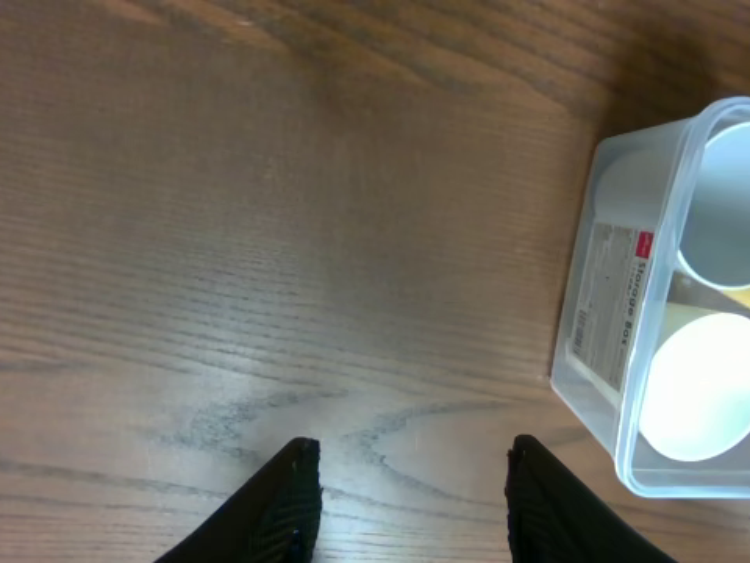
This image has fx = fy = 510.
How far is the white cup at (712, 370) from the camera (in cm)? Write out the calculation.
True size: about 7.5 cm
Edges: (694, 460), (724, 313)
Apparent size = sqrt((724 - 694)^2 + (460 - 313)^2) = 150 px
Distance = focal length * true size / apparent size = 510 * 7.5 / 150 = 25.5 cm
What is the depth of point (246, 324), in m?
0.28
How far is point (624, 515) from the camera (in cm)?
36.6
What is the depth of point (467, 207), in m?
0.29
